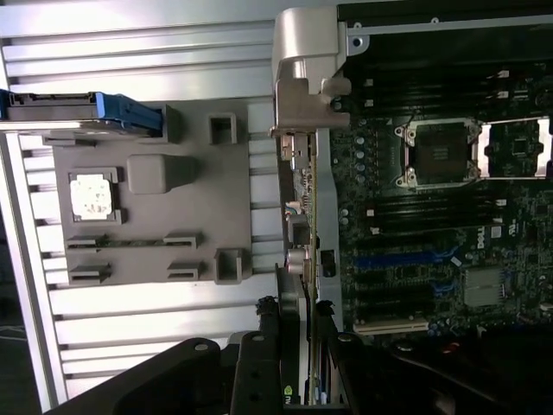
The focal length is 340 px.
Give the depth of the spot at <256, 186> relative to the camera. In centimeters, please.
In this image, the depth of the spot at <256, 186> is roughly 39.6 cm.
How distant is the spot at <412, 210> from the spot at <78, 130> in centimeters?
The distance from the spot at <78, 130> to the spot at <412, 210> is 33.4 cm.
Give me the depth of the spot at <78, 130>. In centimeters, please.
The distance from the camera to the spot at <78, 130> is 25.1 cm.
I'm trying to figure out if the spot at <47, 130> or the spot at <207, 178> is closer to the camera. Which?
Weighing the spot at <47, 130> against the spot at <207, 178> for camera distance, the nearer is the spot at <47, 130>.
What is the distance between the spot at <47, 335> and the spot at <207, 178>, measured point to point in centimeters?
The distance separating the spot at <47, 335> and the spot at <207, 178> is roughly 28.3 cm.
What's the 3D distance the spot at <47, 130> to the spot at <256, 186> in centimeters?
The direct distance between the spot at <47, 130> and the spot at <256, 186> works out to 21.1 cm.
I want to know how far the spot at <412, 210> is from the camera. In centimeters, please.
The spot at <412, 210> lies at roughly 38.2 cm from the camera.
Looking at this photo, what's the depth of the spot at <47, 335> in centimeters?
The camera is separated from the spot at <47, 335> by 41.7 cm.
